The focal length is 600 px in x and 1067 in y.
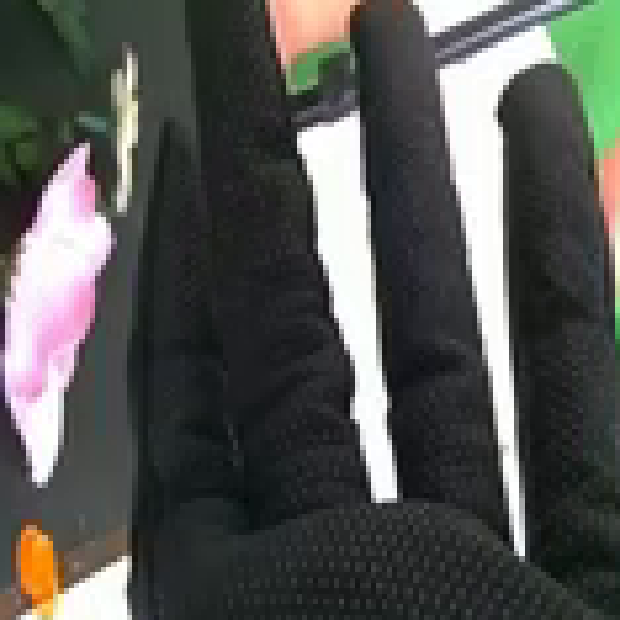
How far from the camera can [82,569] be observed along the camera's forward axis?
0.829 ft

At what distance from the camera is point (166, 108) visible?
13.93 inches

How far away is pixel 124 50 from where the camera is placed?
0.316 metres

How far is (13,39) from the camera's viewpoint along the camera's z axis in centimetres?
24.2

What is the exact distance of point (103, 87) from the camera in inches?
11.65

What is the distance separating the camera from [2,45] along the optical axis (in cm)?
23.7
